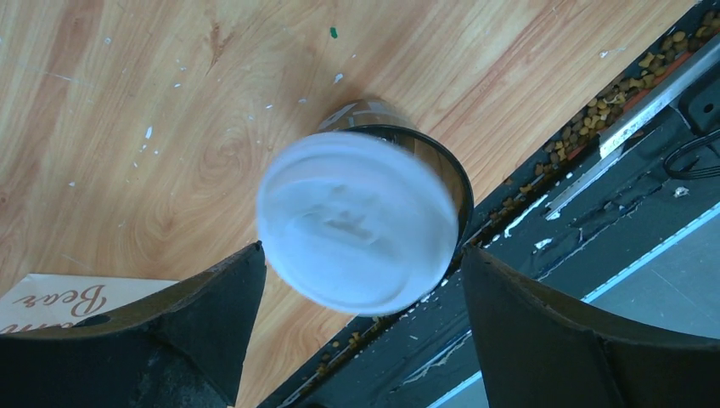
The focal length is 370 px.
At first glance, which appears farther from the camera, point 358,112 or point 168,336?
point 358,112

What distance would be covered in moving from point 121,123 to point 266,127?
8.9 cm

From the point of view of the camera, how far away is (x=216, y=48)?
0.686ft

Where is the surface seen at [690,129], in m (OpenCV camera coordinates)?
(0.226, -0.054, 0.254)

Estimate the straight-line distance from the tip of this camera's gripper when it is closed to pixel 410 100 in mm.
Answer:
122

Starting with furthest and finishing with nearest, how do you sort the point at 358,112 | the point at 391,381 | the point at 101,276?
the point at 391,381 → the point at 101,276 → the point at 358,112

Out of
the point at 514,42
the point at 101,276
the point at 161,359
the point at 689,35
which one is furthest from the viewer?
the point at 101,276

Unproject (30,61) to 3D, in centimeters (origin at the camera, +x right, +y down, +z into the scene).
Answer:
(-19.1, -8.3, 20.6)

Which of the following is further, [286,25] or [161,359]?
[286,25]

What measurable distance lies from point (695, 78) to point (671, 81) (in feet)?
0.043

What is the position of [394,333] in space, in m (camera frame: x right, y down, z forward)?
(0.026, 0.119, 0.348)

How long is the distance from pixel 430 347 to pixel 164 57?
32.1cm

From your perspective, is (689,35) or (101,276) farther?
(101,276)

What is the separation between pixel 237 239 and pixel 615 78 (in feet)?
0.962

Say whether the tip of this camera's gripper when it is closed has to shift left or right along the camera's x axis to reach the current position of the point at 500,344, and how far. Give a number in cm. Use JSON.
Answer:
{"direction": "right", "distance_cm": 4.1}

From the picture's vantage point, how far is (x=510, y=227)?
290 millimetres

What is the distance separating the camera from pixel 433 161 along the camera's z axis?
152 mm

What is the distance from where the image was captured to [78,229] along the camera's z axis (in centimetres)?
26.5

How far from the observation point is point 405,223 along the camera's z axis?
125 mm

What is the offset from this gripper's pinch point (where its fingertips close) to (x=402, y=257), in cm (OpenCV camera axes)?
(1.4, 0.0, -1.7)

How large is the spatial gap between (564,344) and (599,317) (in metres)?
0.012

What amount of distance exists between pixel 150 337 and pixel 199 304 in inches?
0.78

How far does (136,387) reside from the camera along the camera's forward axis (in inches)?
2.55

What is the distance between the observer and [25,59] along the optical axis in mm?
206

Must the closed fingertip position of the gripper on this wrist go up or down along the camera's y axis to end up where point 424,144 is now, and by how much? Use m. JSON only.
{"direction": "up", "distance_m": 0.043}

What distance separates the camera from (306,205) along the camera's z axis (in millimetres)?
126

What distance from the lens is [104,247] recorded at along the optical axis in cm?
27.5
